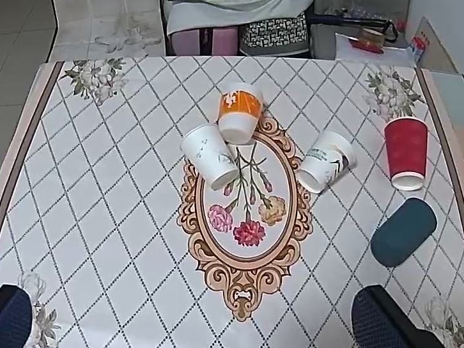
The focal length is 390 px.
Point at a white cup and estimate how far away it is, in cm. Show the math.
Pixel: (202, 146)
Edge pixels: (193, 130), (231, 180)
Span in pixels = √((231 − 193)² + (180 − 130)²) = 63 px
True span ≈ 10.0 cm
Distance from the camera = focal length × true span ÷ span in pixels = 390 × 10.0 ÷ 63 = 61.9 cm
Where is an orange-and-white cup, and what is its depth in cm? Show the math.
Pixel: (241, 103)
Edge pixels: (219, 106), (258, 119)
Span in pixels = √((258 − 219)² + (119 − 106)²) = 41 px
True span ≈ 7.0 cm
Distance from the camera = focal length × true span ÷ span in pixels = 390 × 7.0 ÷ 41 = 66.6 cm
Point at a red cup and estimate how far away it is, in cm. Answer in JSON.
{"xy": [408, 132], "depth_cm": 60.3}
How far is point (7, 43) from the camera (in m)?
2.060
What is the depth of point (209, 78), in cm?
78.0
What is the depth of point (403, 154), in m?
0.597
